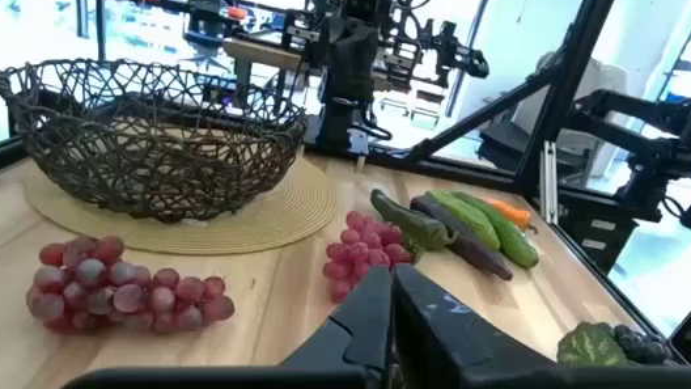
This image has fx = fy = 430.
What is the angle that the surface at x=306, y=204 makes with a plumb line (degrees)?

89 degrees

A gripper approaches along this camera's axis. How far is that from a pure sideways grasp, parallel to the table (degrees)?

23 degrees

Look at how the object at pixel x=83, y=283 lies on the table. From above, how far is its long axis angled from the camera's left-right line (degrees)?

7 degrees

